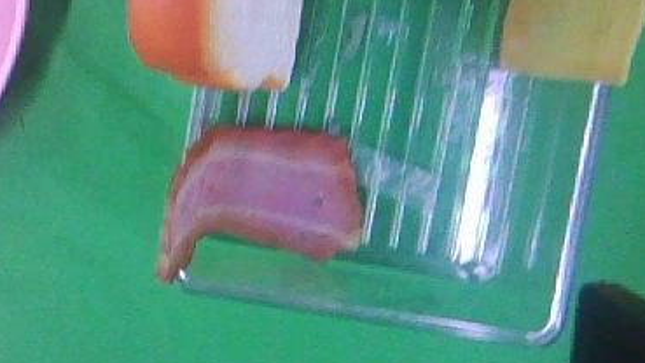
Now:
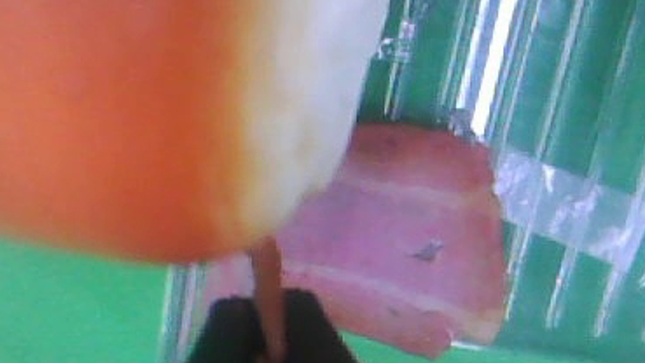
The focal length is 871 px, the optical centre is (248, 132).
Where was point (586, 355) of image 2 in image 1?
[415, 271]
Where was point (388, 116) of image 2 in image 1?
[296, 127]
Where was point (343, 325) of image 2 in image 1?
[275, 244]
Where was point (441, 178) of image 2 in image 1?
[324, 158]
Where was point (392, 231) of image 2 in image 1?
[299, 188]
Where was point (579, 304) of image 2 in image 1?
[407, 237]
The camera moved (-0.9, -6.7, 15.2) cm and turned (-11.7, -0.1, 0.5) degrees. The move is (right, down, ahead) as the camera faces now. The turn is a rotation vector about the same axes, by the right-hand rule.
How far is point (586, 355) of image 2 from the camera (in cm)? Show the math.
In image 1: (415, 271)
Lens distortion: small
Without the rotation = (415, 271) rotated by (11.7, 0.1, -0.5) degrees = (415, 91)
Disparity in y = 91 - 355 = -264 px
Pixels from centre = 91 - 132 = -41 px
Depth = (focal length × move down - pixels from centre × move ahead) / disparity = (871 × (-6.7) - (-41) × 15.2) / (-264) = (-5835.7 - (-623.2)) / (-264) = -5212.5 / (-264) = 19.7 cm
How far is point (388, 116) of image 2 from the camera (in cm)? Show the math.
In image 1: (296, 127)
Lens distortion: small
Without the rotation = (296, 127) rotated by (11.7, 0.1, -0.5) degrees = (298, -54)
Disparity in y = -54 - 116 = -170 px
Pixels from centre = -54 - 132 = -186 px
Depth = (focal length × move down - pixels from centre × move ahead) / disparity = (871 × (-6.7) - (-186) × 15.2) / (-170) = (-5835.7 - (-2827.2)) / (-170) = -3008.5 / (-170) = 17.7 cm
